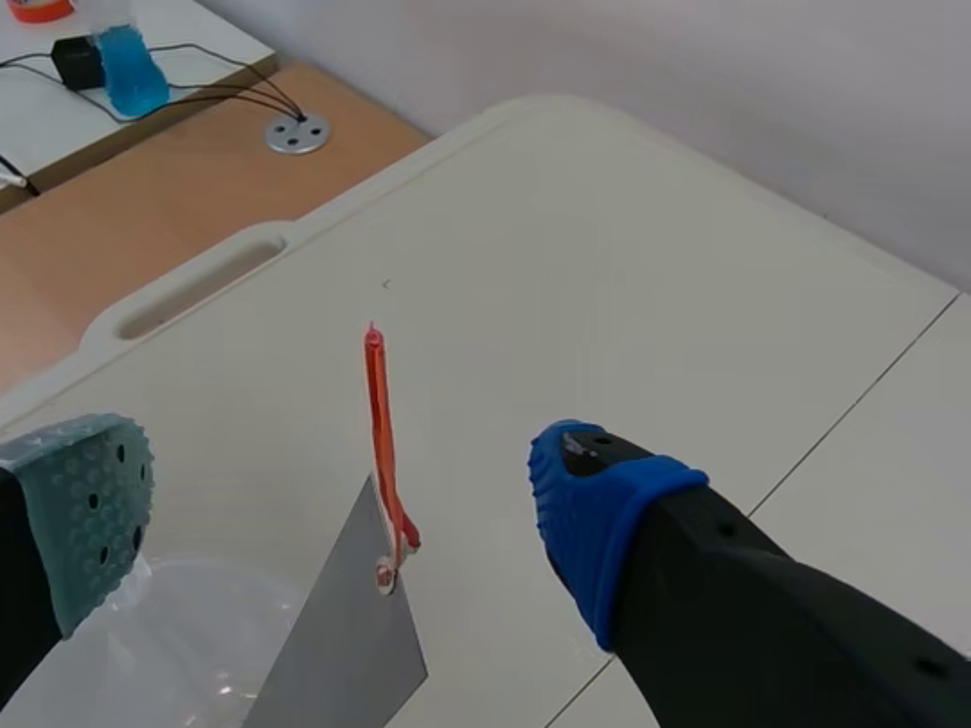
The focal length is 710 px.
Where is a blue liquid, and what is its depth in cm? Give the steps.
Location: (133, 79)
Endpoints: (107, 81), (150, 59)
Size in the image = sqrt((150 - 107)**2 + (81 - 59)**2) = 48 px
True size ~ 5.5 cm
Depth = focal length * true size / size in the image = 710 * 5.5 / 48 = 81.4 cm
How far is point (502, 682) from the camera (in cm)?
25.3
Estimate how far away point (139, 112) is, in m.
0.806
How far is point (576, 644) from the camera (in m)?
0.259
